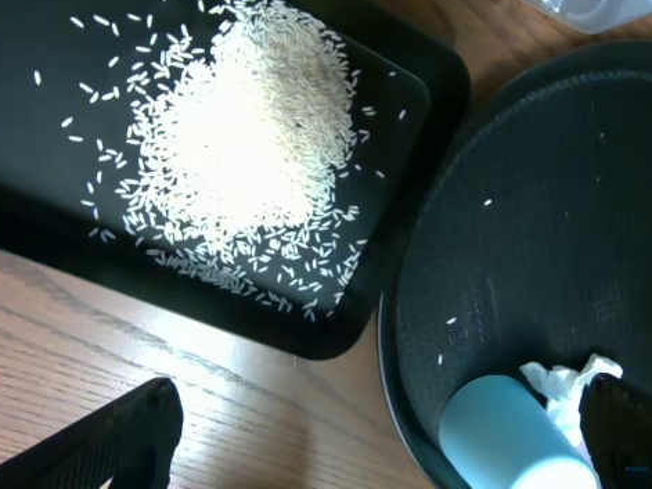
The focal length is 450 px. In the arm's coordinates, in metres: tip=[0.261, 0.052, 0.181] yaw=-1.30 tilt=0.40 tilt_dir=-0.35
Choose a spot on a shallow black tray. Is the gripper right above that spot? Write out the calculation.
Shallow black tray: pixel (14, 172)
Going straight down, the gripper lands at: (306, 255)
Error right in the picture: about -0.153 m
Error up in the picture: about 0.049 m
Picture right, in the arm's axes = (cos(yaw), sin(yaw)) = (cos(-1.30), sin(-1.30)) = (0.267, -0.964)
Picture up, in the arm's axes = (-sin(yaw), cos(yaw)) = (0.964, 0.267)
Move = error right * picture right + error up * picture up = -0.153 * (0.267, -0.964) + 0.049 * (0.964, 0.267) = (0.006, 0.161) m
Goal = tip + move = (0.261, 0.052) + (0.006, 0.161) = (0.267, 0.213) m
Length of the move = sqrt(0.006^2 + 0.161^2) = 0.161 m
Lined up (within 0.02 m)? 0.161 >= 0.02, so no
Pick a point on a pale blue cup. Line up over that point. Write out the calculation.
Pale blue cup: pixel (507, 448)
Going straight down, the gripper lands at: (306, 255)
Error right in the picture: about 0.100 m
Error up in the picture: about -0.096 m
Picture right, in the arm's axes = (cos(yaw), sin(yaw)) = (cos(-1.30), sin(-1.30)) = (0.267, -0.964)
Picture up, in the arm's axes = (-sin(yaw), cos(yaw)) = (0.964, 0.267)
Move = error right * picture right + error up * picture up = 0.100 * (0.267, -0.964) + (-0.096) * (0.964, 0.267) = (-0.066, -0.122) m
Goal = tip + move = (0.261, 0.052) + (-0.066, -0.122) = (0.195, -0.070) m
Length of the move = sqrt((-0.066)^2 + (-0.122)^2) = 0.139 m
Lined up before moving (within 0.02 m)? 0.139 >= 0.02, so no
